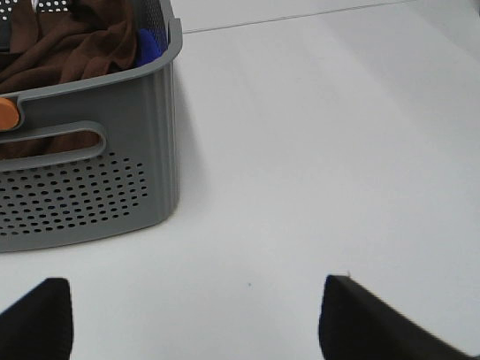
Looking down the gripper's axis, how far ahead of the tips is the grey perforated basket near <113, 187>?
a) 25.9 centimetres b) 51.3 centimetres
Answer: a
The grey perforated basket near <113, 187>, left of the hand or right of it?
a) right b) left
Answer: b
